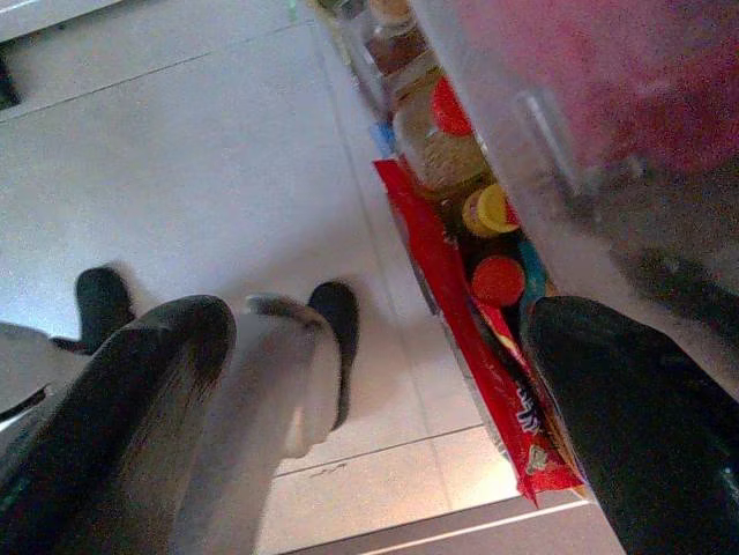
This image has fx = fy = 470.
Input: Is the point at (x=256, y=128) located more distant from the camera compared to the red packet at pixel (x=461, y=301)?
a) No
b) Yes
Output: b
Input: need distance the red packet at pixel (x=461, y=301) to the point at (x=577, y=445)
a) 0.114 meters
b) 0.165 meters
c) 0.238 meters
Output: c
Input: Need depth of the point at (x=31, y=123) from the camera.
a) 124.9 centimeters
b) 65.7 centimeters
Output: b
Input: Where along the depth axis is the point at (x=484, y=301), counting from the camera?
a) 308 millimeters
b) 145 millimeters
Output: a
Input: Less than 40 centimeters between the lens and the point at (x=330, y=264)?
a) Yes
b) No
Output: b
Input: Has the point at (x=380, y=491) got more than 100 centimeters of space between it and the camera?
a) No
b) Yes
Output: a
